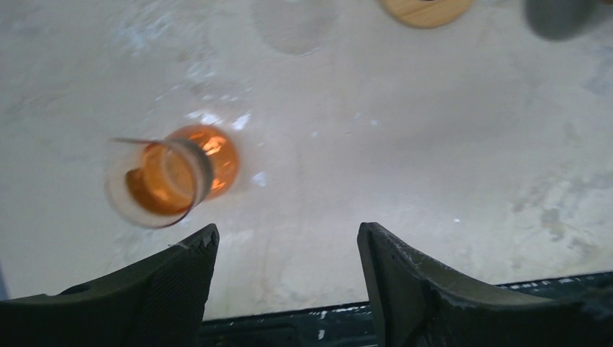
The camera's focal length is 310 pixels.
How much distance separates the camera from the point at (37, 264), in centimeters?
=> Approximately 38.9 centimeters.
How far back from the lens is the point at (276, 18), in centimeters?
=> About 34.4 centimeters.
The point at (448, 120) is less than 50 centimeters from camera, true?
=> yes
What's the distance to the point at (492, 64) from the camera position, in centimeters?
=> Somewhere near 36.0 centimeters.
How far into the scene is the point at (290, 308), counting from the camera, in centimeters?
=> The point at (290, 308) sits about 40.9 centimeters away.
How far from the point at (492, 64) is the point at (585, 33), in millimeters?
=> That's roughly 111 millimeters.
